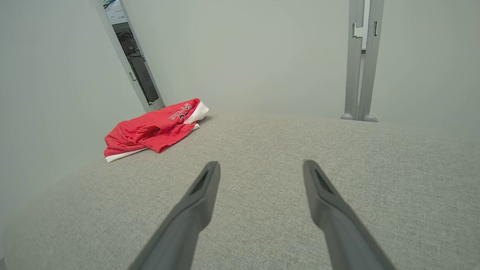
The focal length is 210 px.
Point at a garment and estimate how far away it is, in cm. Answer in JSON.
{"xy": [152, 128], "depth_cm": 43.6}
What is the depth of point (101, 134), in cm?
80.7
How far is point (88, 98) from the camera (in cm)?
75.3
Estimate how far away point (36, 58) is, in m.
0.618
